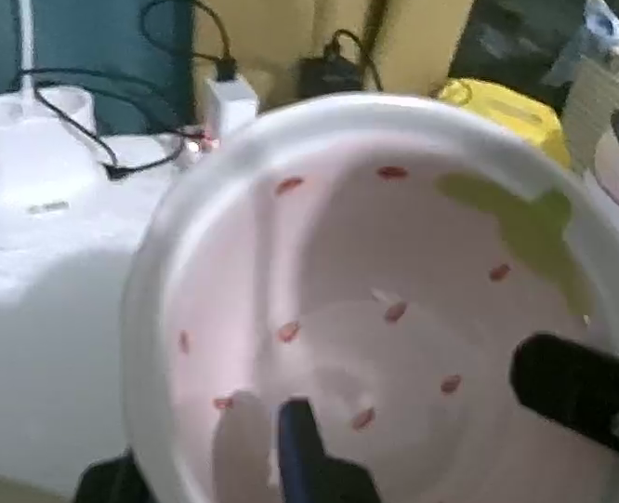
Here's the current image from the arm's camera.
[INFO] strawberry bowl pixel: <388, 326>
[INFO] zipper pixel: No zipper in view
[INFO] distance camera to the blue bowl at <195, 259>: Not in frame
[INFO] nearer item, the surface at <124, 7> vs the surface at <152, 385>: The surface at <152, 385>
